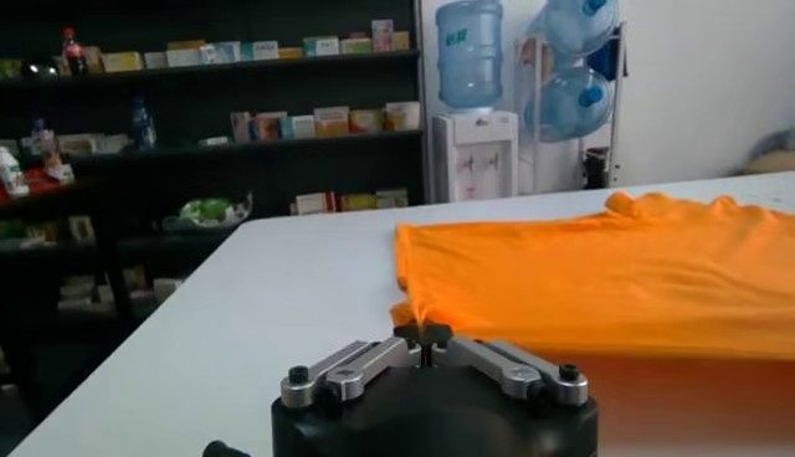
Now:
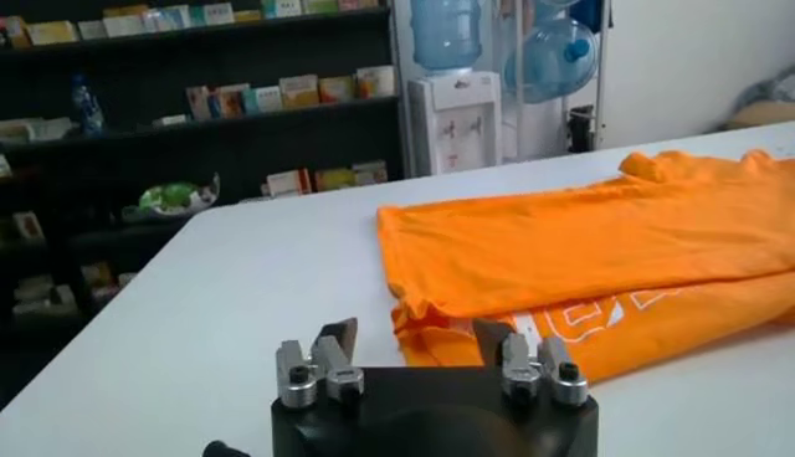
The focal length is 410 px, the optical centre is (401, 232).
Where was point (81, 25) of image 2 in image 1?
[147, 55]
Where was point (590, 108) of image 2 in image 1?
[606, 150]
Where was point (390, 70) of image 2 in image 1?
[417, 106]
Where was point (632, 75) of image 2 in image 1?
[648, 120]
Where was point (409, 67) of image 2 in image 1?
[434, 104]
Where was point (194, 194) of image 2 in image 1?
[229, 209]
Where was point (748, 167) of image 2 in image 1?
[714, 210]
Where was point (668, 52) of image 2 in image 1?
[684, 101]
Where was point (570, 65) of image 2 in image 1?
[585, 109]
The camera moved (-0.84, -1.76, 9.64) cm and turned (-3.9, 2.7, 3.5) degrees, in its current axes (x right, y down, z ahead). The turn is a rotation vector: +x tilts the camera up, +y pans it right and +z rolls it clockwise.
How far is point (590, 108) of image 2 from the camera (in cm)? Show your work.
Match in image 1: (606, 150)
Lens distortion: small
Corrected for the turn = (606, 150) rotated by (3.9, -2.7, -3.5) degrees = (579, 111)
Shift in x = 579 − 590 = -11 px
Pixels from centre = 579 − 401 = 178 px
Depth = (focal length × move right − pixels from centre × move ahead) ÷ shift = (410 × (-0.84) − 178 × 9.64) ÷ (-11) = (-344.4 − 1715.92) ÷ (-11) = -2060.32 ÷ (-11) = 187.3 cm
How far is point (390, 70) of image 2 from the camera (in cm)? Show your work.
Match in image 1: (417, 106)
Lens distortion: small
Corrected for the turn = (417, 106) rotated by (3.9, -2.7, -3.5) degrees = (389, 75)
Shift in y = 75 − 70 = 5 px, too small to triangulate
Estimated depth ≈ 154.1 cm
